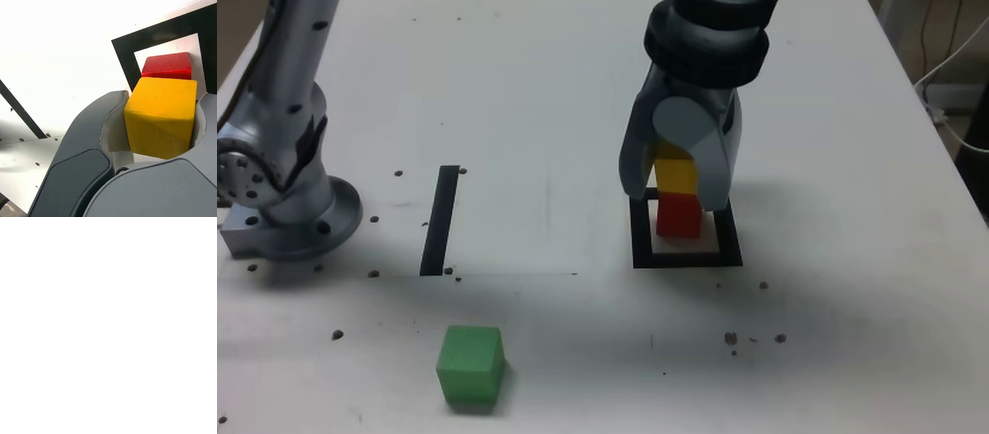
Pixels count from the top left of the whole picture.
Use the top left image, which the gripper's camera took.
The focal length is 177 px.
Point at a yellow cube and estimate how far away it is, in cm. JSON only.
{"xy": [161, 117], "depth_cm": 9.6}
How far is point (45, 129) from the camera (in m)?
0.279
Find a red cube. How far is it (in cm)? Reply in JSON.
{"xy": [167, 66], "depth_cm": 14.9}
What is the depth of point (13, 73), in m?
0.227
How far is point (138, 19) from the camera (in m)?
0.160
